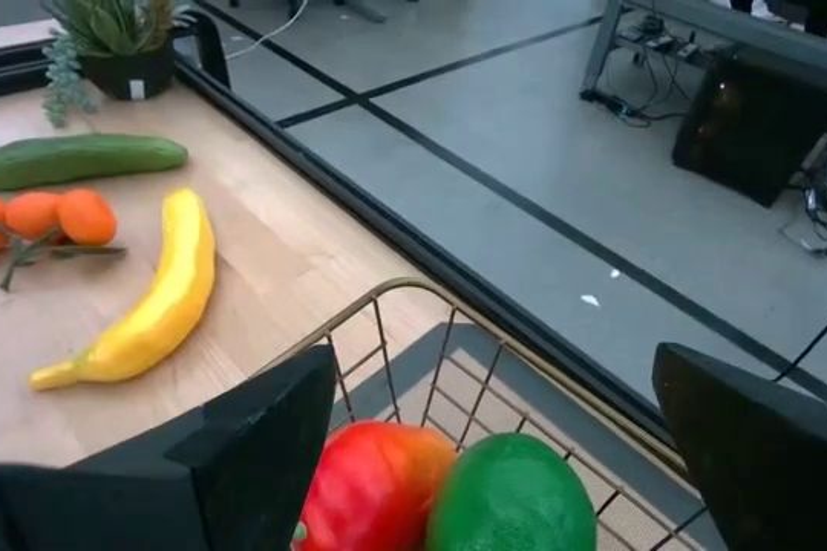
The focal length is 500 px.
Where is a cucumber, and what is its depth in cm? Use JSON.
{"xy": [40, 161], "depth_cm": 41.8}
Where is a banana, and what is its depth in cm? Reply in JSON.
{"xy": [153, 329], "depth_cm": 31.6}
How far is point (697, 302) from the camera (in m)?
1.627
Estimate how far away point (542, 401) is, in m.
0.341
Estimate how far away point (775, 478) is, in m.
0.072
